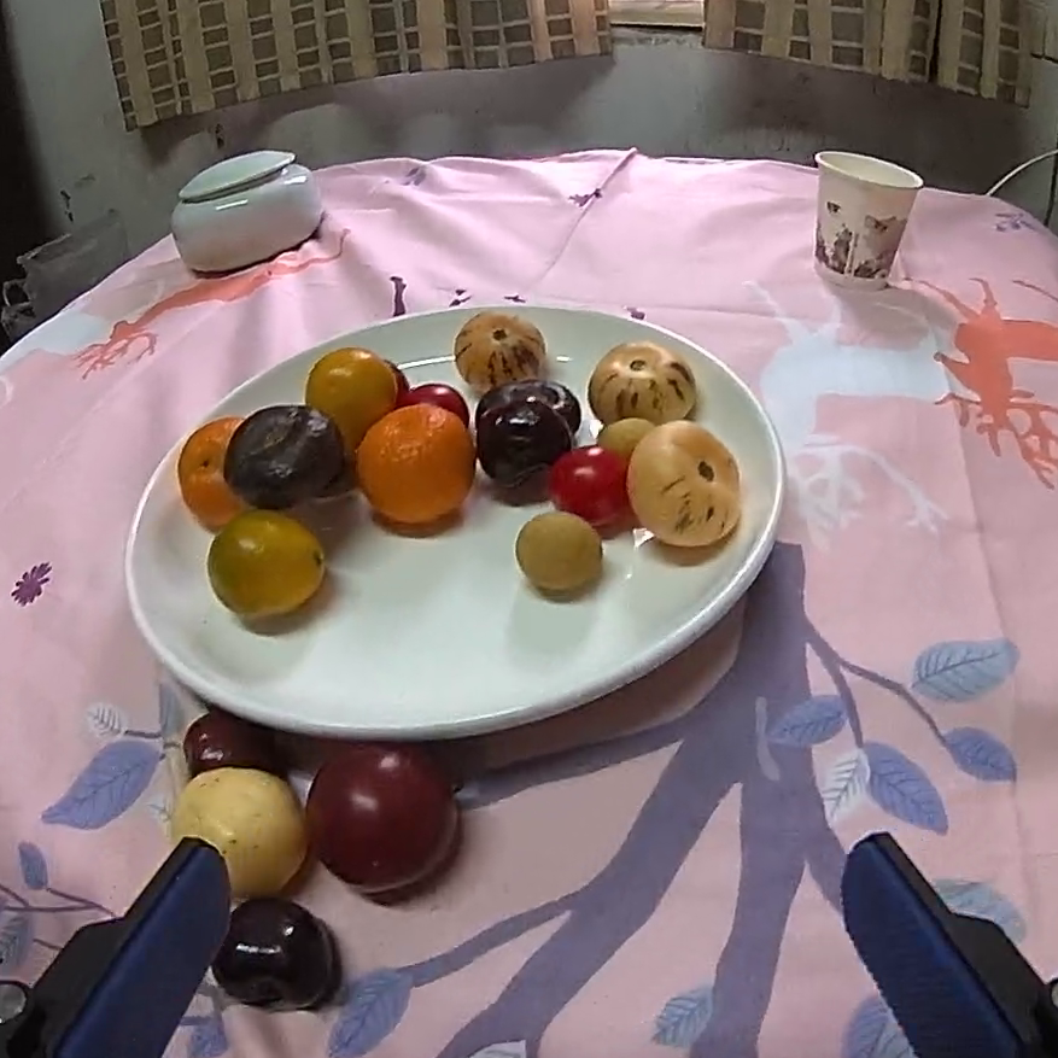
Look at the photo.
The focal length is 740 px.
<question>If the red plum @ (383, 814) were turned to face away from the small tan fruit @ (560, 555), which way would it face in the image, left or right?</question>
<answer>left</answer>
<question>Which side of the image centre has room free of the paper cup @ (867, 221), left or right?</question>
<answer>left</answer>
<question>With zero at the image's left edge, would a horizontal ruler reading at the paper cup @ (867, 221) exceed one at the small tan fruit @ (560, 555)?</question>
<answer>yes</answer>
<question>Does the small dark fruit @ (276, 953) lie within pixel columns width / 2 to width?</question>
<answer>no</answer>
